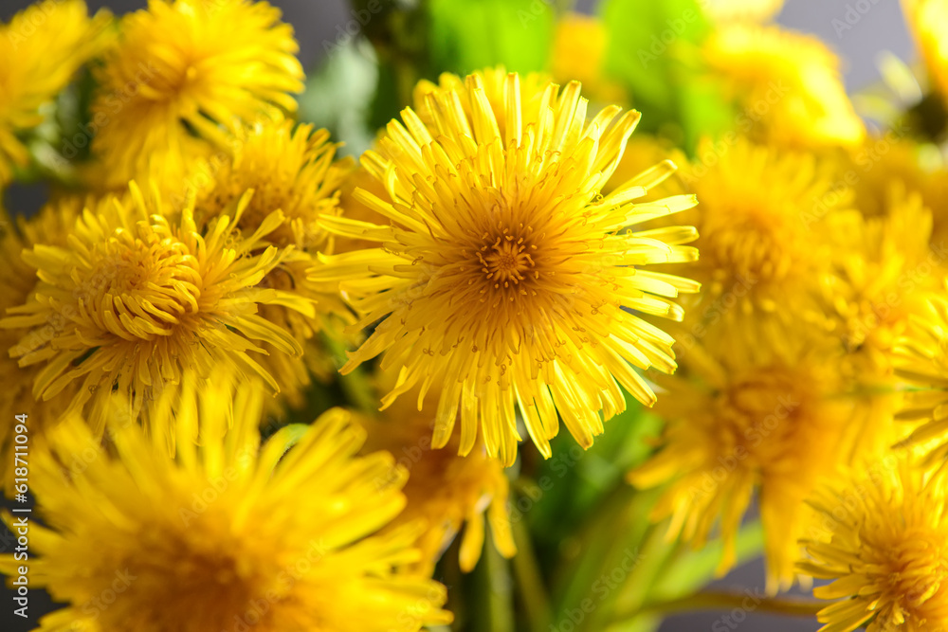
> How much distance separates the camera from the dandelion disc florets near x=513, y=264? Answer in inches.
The image puts the dandelion disc florets near x=513, y=264 at a depth of 4.1 in.
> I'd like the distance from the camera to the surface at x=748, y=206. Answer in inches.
The surface at x=748, y=206 appears at a camera distance of 5.1 in.
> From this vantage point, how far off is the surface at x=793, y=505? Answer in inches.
Measured from the camera, the surface at x=793, y=505 is 5.0 in away.
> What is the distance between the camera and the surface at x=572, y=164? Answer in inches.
Along the camera's viewing axis, the surface at x=572, y=164 is 4.0 in out.
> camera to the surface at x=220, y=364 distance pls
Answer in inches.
In this image, the depth of the surface at x=220, y=364 is roughly 3.9 in.
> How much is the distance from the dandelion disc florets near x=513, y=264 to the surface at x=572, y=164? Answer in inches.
The distance separating the dandelion disc florets near x=513, y=264 and the surface at x=572, y=164 is roughly 0.5 in.
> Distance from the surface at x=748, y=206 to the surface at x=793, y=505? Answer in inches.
The distance separating the surface at x=793, y=505 and the surface at x=748, y=206 is roughly 1.6 in.
